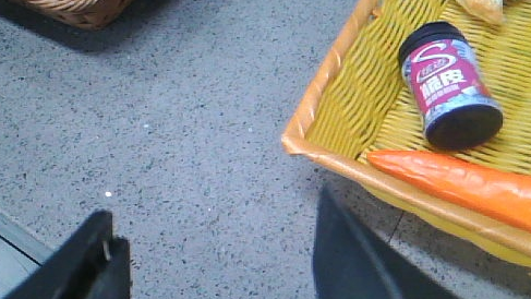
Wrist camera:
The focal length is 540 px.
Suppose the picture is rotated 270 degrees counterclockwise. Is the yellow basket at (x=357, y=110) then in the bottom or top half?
bottom
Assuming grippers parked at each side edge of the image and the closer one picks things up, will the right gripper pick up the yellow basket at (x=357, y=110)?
yes
